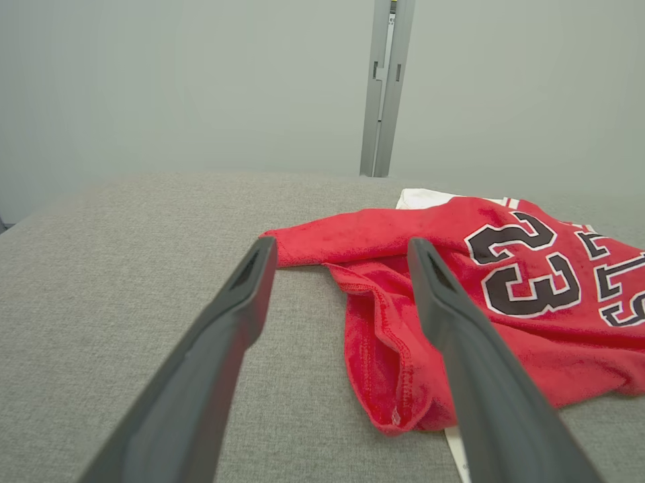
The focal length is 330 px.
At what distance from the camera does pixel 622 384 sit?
0.632 ft

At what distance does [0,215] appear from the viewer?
0.896 m

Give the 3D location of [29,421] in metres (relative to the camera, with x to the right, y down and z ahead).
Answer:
(-0.170, 0.105, 0.188)

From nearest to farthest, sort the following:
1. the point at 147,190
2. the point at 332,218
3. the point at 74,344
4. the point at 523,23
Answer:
the point at 74,344, the point at 332,218, the point at 147,190, the point at 523,23

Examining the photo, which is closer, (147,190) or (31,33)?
(147,190)

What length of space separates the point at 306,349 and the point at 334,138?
0.648 metres

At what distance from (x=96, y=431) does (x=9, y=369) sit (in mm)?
83

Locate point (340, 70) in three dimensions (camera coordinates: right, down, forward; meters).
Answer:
(0.040, -0.376, 0.703)

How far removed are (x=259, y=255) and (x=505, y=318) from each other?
211 mm

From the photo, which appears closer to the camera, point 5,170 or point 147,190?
point 147,190

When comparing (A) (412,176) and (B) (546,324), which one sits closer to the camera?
(B) (546,324)

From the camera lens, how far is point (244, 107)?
74.8cm

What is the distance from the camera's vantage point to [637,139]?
2.558ft

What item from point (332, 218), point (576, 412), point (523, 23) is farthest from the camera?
point (523, 23)

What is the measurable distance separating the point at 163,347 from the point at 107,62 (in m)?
0.750

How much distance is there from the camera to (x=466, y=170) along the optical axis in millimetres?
829

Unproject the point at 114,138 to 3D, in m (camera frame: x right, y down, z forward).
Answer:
(-0.503, -0.251, 0.789)

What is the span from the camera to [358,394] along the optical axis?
0.624 feet

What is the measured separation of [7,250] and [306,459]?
35.6cm

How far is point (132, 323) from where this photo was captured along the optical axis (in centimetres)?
24.4

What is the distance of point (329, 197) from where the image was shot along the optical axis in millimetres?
415

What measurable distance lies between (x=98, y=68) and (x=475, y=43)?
82.2 cm

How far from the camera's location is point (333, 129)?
30.47 inches
